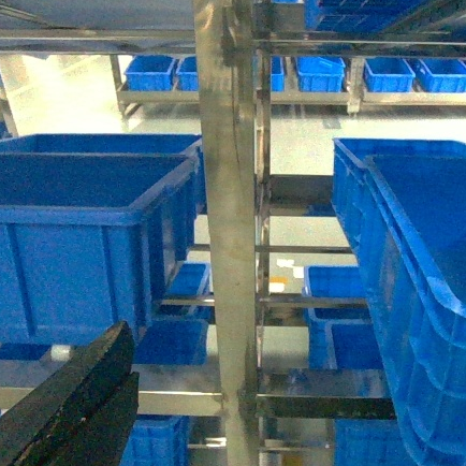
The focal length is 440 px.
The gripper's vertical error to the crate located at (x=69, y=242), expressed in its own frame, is 17.7 cm down.
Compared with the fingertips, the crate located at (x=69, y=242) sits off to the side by 22.6 cm to the left.
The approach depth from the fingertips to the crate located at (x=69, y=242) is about 31.3 cm.
